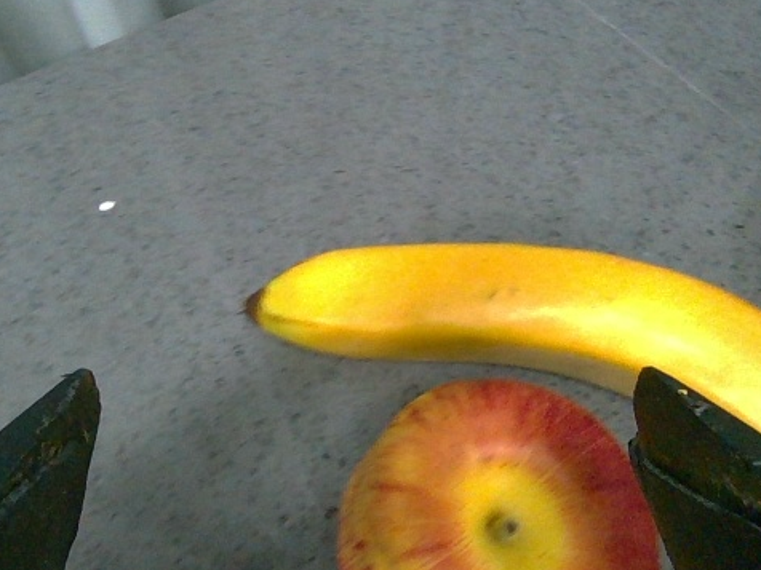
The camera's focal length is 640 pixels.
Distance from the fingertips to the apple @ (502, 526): 5.5 centimeters.
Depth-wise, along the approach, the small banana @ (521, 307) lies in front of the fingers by 7.6 centimeters.
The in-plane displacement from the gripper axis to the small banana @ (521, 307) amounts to 5.8 centimeters right and 4.0 centimeters down.
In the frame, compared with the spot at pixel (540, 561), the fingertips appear higher.
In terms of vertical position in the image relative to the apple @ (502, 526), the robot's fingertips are further up.
